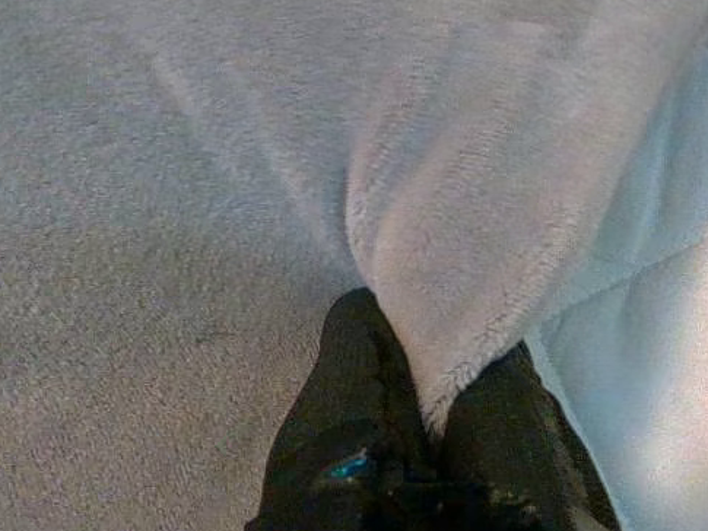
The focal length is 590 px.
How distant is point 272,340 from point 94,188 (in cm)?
3.6

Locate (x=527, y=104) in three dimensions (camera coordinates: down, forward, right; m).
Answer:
(-0.024, 0.086, 0.025)

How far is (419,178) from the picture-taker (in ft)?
0.28

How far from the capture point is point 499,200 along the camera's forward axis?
0.257 ft

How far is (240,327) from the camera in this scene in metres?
0.10

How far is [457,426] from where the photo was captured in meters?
0.07

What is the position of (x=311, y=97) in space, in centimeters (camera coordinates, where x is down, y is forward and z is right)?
(-2.7, 9.4, -0.7)

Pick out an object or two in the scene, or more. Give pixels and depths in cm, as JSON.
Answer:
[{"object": "grey fabric", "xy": [190, 142], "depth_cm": 9.4}]

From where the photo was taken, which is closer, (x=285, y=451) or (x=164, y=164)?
(x=285, y=451)

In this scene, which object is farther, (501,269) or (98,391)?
(98,391)

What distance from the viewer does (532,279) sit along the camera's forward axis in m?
0.07

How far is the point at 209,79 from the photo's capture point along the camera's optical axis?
9.3cm

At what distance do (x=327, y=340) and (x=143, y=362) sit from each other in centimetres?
3.5

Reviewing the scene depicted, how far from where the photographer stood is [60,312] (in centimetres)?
9.1

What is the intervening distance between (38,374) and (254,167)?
4.6 cm

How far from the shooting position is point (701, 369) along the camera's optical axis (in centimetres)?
12.9

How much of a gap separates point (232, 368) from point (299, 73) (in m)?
0.05
